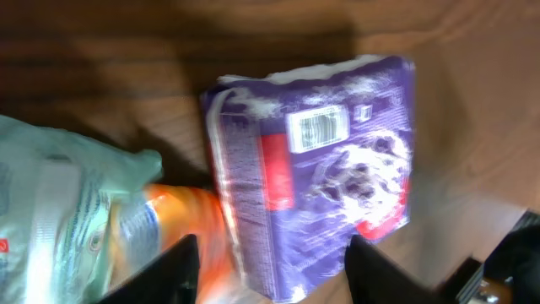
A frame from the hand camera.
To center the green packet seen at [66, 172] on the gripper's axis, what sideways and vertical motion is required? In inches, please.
The sideways and vertical offset from the gripper's axis to the green packet seen at [66, 172] is 3.0 inches to the left and 0.8 inches up.

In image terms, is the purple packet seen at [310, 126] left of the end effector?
no

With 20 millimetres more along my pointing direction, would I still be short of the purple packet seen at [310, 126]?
yes

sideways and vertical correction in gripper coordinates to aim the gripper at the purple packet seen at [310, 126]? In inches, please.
It's 0.7 inches to the right and 1.1 inches up.

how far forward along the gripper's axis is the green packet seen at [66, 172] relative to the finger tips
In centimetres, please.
1.6 centimetres or so.

